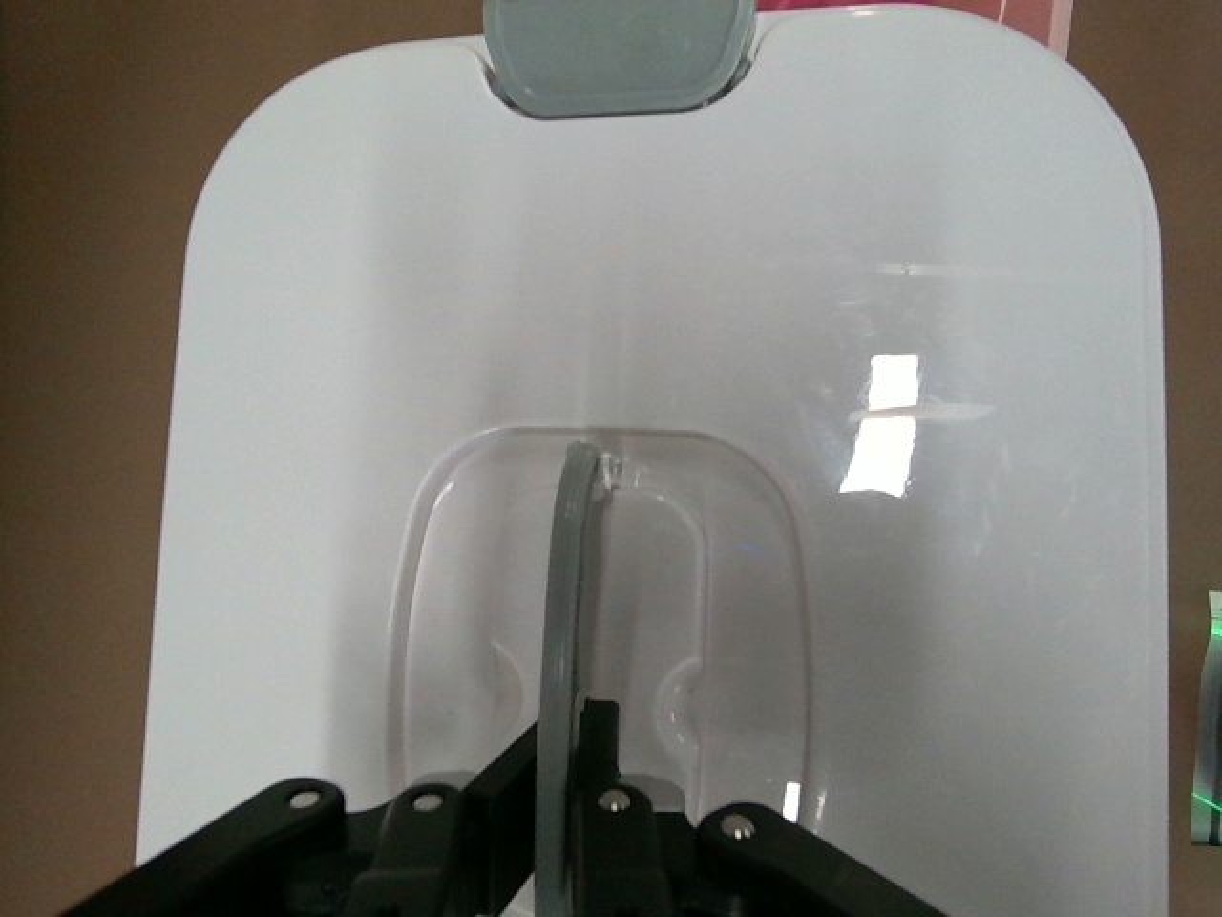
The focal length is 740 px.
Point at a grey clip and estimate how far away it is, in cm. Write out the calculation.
Location: (569, 58)
Edges: (493, 59), (745, 59)
Size in pixels = 745 - 493 = 252 px
Physical size: about 6.6 cm
Depth = focal length * physical size / size in pixels = 740 * 6.6 / 252 = 19.4 cm
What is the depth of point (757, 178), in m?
0.19
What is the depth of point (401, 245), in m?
0.20
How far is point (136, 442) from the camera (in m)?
0.45
